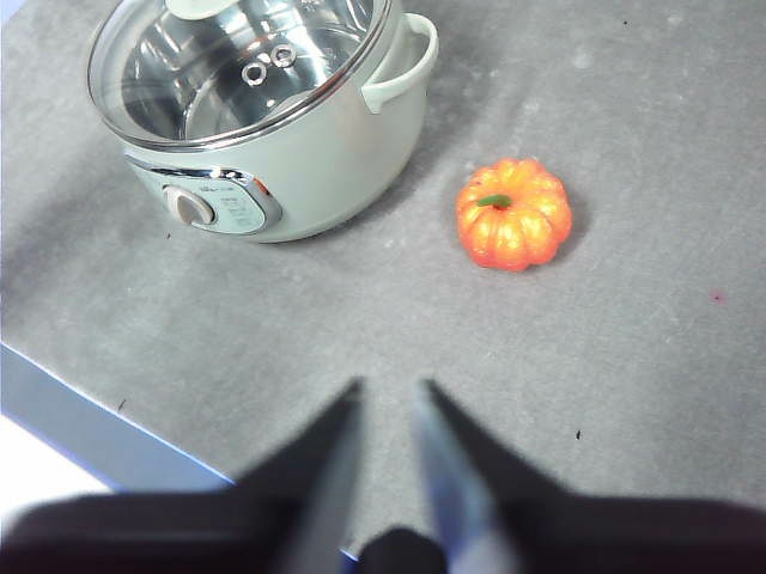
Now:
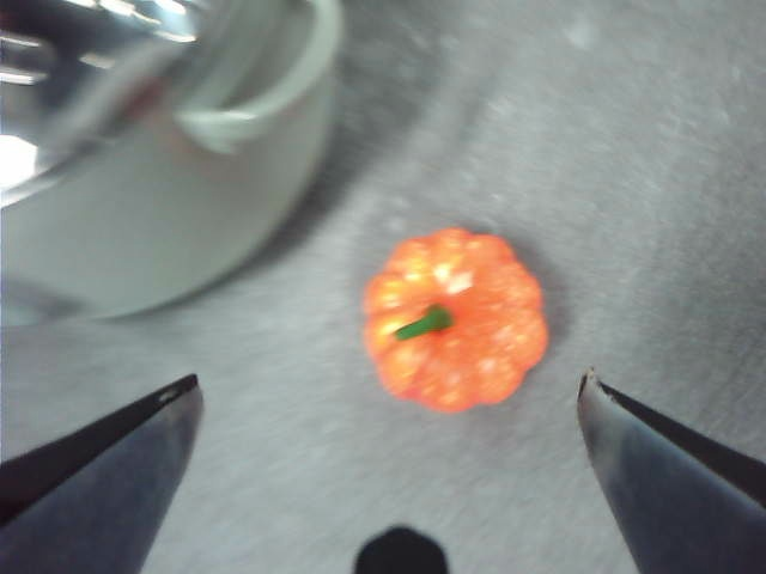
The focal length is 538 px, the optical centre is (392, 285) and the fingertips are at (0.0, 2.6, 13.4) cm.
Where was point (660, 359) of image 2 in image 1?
[649, 237]
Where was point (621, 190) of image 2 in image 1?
[615, 145]
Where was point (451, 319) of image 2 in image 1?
[511, 200]
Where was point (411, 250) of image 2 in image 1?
[483, 171]
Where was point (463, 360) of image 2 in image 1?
[519, 221]
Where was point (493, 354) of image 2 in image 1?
[538, 216]
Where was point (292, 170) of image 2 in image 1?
[406, 141]
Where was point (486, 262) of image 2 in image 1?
[530, 170]
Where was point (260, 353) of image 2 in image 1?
[386, 261]
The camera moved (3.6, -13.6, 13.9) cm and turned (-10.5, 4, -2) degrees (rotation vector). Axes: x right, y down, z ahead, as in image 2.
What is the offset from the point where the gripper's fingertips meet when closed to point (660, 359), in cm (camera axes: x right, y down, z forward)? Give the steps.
Match in image 1: (649, 237)
Lens distortion: small
With the camera's turn undone = (649, 237) rotated by (10.5, -4, 2) degrees = (615, 146)
Disparity in y = 146 - 359 = -213 px
Pixels from centre = 146 - 285 = -139 px
Depth = (focal length × move down - pixels from centre × move ahead) / disparity = (538 × (-13.6) - (-139) × 13.9) / (-213) = (-7316.8 - (-1932.1)) / (-213) = -5384.7 / (-213) = 25.3 cm
Right of the camera = (x - centre x) × depth / focal length = (660 - 392) × 25.3 / 538 = 12.6 cm
Down from the camera = (y - centre y) × depth / focal length = (359 - 285) × 25.3 / 538 = 3.5 cm
From the fingertips = (right, down, depth) - fingertips = (12.6, 3.5, 25.3) - (0.0, 2.6, 13.4) = (12.6, 0.9, 11.9) cm
Would the fingertips close on that exact spot? no
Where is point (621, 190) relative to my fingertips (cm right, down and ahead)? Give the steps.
Match in image 1: (615, 145)
Lens distortion: small
With the camera's turn undone = (615, 145) rotated by (10.5, -4, 2) degrees = (592, 47)
Disparity in y = 47 - 190 = -143 px
Pixels from centre = 47 - 285 = -238 px
Depth = (focal length × move down - pixels from centre × move ahead) / disparity = (538 × (-13.6) - (-238) × 13.9) / (-143) = (-7316.8 - (-3308.2)) / (-143) = -4008.6 / (-143) = 28.0 cm
Right of the camera = (x - centre x) × depth / focal length = (621 - 392) × 28.0 / 538 = 11.9 cm
Down from the camera = (y - centre y) × depth / focal length = (190 - 285) × 28.0 / 538 = -4.9 cm
From the fingertips = (right, down, depth) - fingertips = (11.9, -4.9, 28.0) - (0.0, 2.6, 13.4) = (11.9, -7.5, 14.6) cm
Would the fingertips close on that exact spot? no
